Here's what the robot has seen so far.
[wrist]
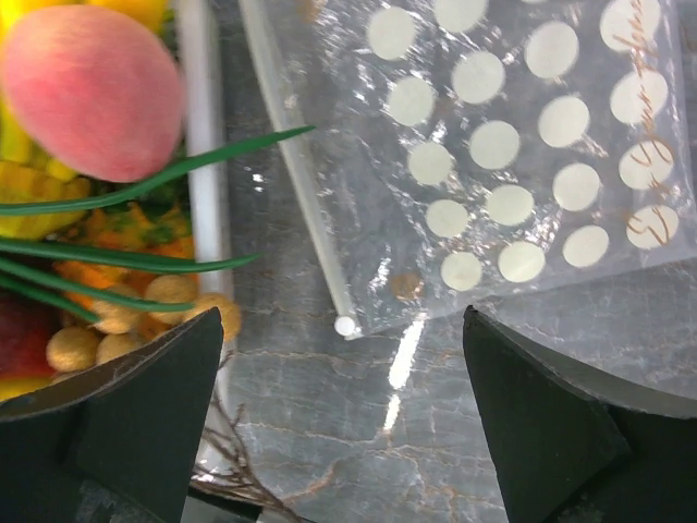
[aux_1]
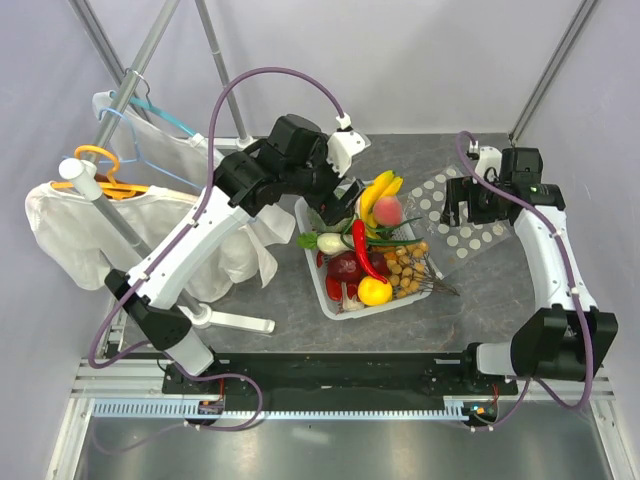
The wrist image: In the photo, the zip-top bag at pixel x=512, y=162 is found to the right of the gripper.
